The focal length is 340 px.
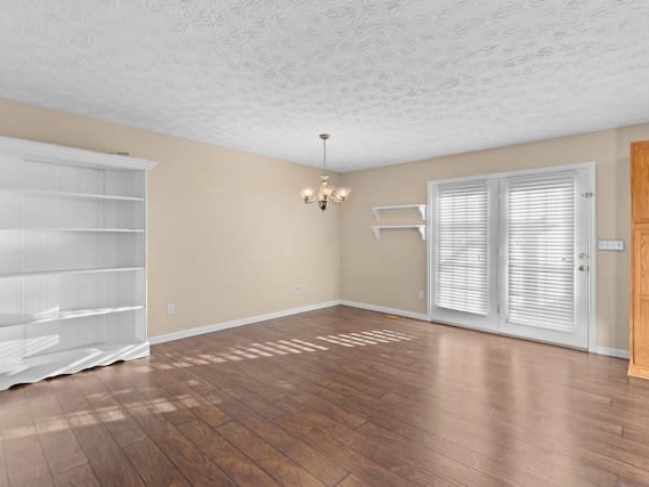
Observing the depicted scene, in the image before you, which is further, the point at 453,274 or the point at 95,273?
the point at 453,274

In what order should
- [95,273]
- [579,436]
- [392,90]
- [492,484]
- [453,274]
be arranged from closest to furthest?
[492,484]
[579,436]
[392,90]
[95,273]
[453,274]

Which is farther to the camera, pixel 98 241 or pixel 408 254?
pixel 408 254

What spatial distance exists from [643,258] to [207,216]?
16.7ft

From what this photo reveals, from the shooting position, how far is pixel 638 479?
6.17 ft

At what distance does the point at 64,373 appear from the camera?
3331 mm

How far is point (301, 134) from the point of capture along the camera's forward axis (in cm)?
422

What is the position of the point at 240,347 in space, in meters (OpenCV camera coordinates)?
(-1.05, 1.28, 4.17)

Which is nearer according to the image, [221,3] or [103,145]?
[221,3]

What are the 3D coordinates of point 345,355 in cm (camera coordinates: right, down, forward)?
(24, 129, 390)

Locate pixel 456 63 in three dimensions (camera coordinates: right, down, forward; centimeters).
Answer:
(99, -135, 253)

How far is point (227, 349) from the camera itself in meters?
4.08

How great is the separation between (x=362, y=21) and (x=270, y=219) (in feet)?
12.6

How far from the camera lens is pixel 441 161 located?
532 cm

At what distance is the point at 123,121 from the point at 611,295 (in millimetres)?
6006

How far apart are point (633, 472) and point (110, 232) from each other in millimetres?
4861

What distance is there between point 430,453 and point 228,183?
13.7 feet

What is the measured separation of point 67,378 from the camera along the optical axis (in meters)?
3.28

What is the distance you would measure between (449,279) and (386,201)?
1.77m

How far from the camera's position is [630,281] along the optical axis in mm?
3536

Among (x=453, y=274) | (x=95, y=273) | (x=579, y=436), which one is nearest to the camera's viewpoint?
(x=579, y=436)

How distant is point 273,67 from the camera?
2598mm

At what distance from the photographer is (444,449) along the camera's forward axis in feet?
7.08
